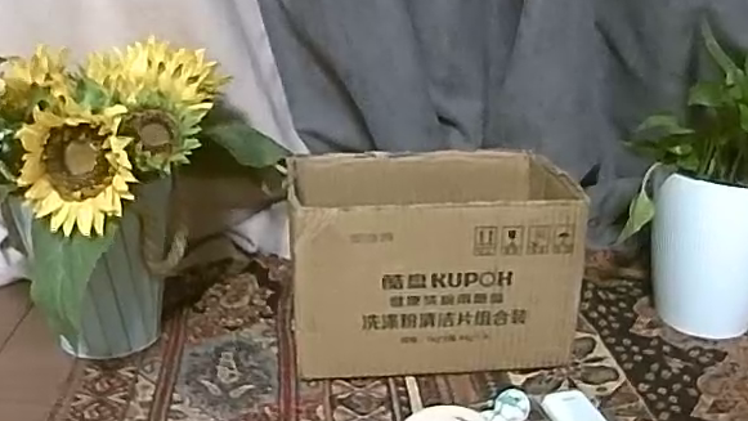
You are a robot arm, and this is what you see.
Which direction, right or left as seen by the camera, moves the white potted plant horizontally farther from the sunflower vase?
Options: left | right
-> right
Which way does the sunflower vase slide in the picture if it's pulled away from the white potted plant, left or right?
Options: left | right
-> left
